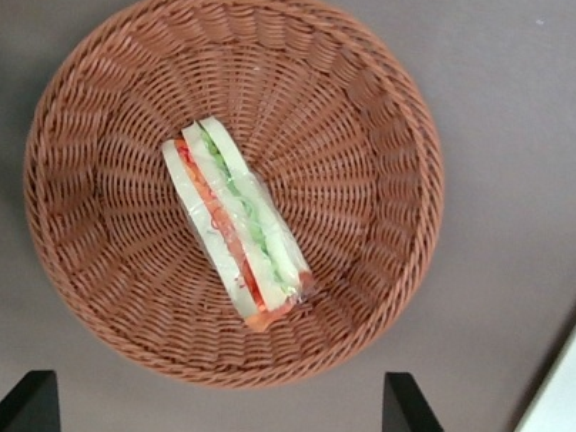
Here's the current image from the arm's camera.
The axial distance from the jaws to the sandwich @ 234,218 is 193 millimeters.
